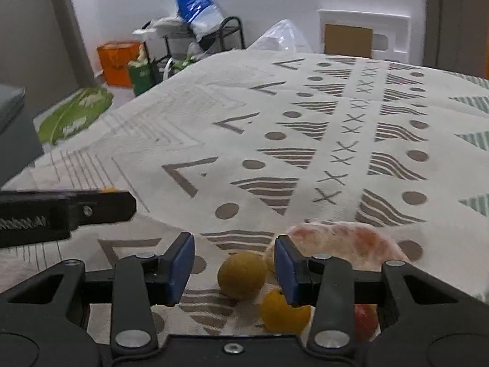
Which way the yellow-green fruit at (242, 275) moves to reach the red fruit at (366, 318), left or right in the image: right.
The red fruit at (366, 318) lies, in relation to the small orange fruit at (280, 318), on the right side of it in the image.
